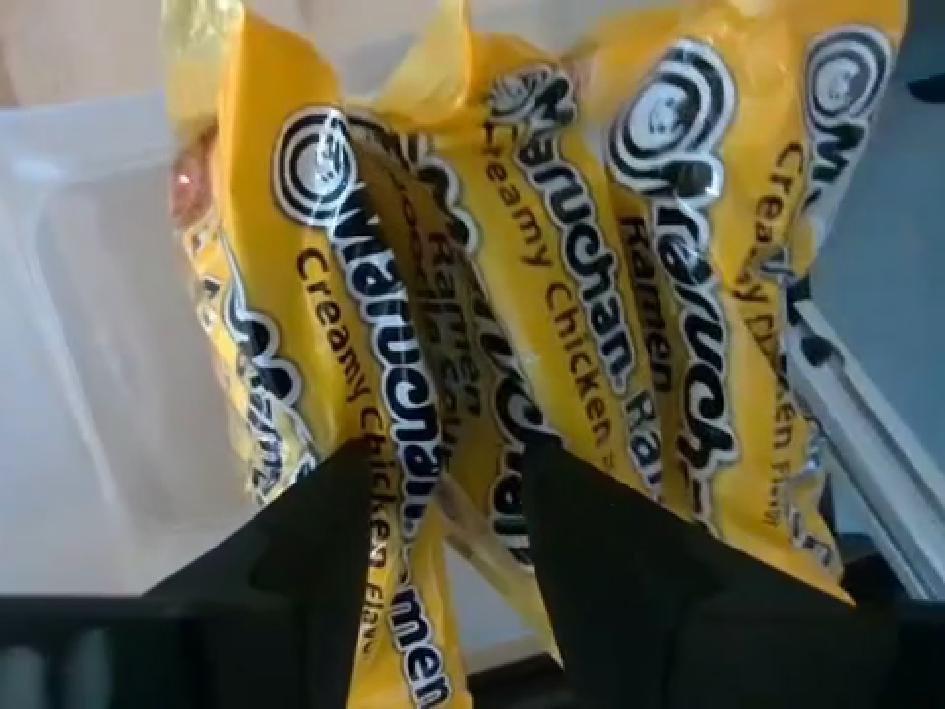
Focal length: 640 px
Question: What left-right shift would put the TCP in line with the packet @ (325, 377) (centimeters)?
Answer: Left by 2.2 cm.

